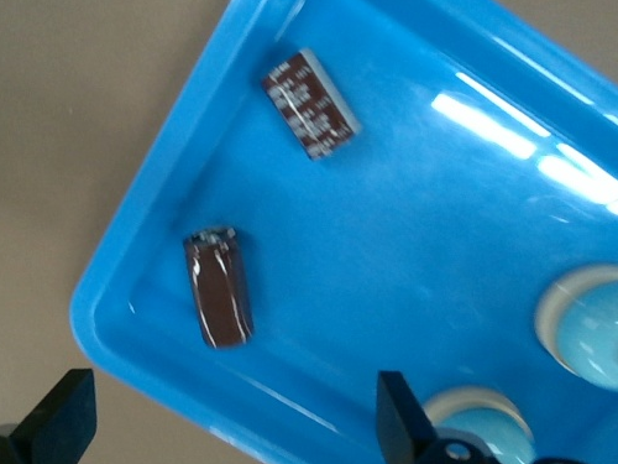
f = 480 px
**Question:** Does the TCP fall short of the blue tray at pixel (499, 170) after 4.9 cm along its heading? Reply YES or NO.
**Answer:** YES

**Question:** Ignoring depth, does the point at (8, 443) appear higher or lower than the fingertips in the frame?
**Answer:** Lower

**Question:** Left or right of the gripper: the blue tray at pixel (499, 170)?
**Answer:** Right

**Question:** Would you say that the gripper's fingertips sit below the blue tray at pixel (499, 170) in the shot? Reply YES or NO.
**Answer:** YES

